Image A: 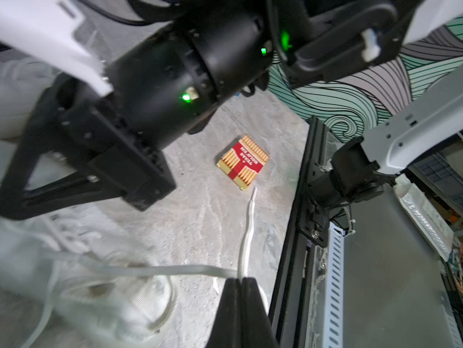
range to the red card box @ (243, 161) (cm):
36
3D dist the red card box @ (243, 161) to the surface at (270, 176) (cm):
8
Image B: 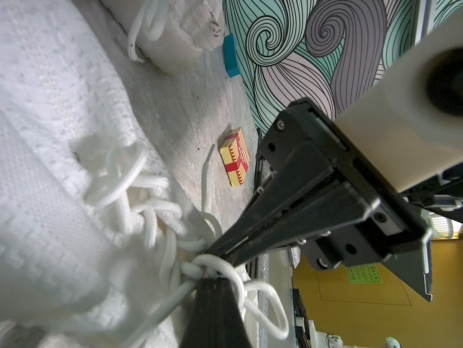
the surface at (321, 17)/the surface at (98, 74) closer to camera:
surface at (98, 74)
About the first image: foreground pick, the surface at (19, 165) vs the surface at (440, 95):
surface at (19, 165)
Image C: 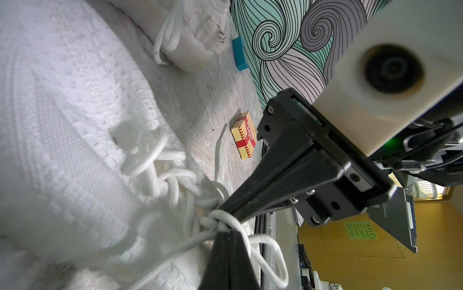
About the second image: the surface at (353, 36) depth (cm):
55
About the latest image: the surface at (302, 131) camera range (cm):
12
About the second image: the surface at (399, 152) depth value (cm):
11
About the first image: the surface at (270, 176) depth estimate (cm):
40
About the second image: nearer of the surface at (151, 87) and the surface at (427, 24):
surface at (151, 87)
